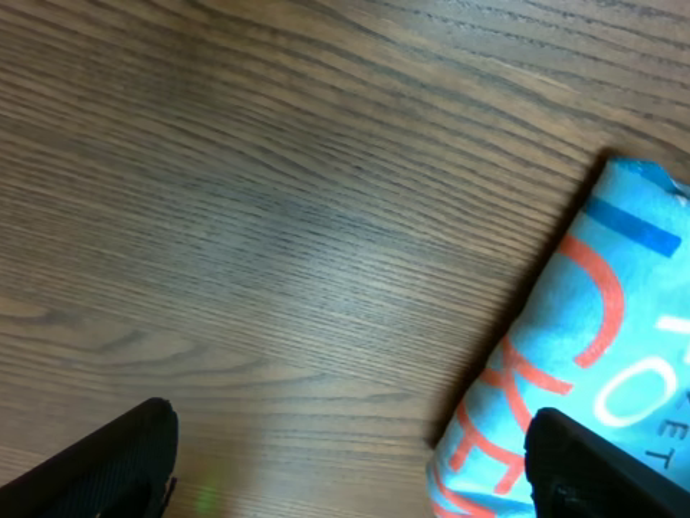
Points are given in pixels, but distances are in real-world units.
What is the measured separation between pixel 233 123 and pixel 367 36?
56 mm

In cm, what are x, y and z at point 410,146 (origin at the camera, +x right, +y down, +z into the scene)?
(2.4, -4.2, 17.4)

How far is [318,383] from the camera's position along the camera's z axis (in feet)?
0.804

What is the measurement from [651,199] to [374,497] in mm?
242

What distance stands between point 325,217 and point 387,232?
0.086ft

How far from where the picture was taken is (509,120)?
0.168 metres

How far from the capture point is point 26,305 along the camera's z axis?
22.0cm

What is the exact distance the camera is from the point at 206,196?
0.615ft

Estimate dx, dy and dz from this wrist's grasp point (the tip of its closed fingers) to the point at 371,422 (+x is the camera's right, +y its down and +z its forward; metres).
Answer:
(0.014, 0.058, 0.166)

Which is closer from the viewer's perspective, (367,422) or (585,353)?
(585,353)

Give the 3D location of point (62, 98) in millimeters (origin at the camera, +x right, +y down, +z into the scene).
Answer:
(-101, -57, 168)

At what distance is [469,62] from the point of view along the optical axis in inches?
6.22

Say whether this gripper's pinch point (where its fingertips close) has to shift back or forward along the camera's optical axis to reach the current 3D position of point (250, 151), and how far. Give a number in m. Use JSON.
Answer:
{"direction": "forward", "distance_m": 0.082}

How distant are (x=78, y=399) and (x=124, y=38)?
0.194 metres

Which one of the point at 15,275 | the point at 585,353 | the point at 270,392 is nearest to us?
the point at 585,353

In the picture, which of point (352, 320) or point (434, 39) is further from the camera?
point (352, 320)

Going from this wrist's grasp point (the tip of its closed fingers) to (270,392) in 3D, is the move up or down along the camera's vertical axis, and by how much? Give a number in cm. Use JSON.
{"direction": "down", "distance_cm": 3.7}

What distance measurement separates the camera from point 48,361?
9.45 inches

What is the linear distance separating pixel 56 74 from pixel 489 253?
0.178 meters

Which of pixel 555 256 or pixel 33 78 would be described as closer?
pixel 33 78

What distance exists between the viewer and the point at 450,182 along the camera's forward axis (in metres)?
0.182

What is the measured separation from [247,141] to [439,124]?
71 millimetres

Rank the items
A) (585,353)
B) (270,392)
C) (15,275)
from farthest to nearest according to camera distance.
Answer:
(270,392), (15,275), (585,353)

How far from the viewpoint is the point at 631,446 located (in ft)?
0.716

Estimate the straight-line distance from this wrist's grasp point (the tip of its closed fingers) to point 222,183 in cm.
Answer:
12.0

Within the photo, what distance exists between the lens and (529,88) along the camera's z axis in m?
0.162

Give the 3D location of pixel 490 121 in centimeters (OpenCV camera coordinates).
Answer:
(5.3, -5.0, 16.8)
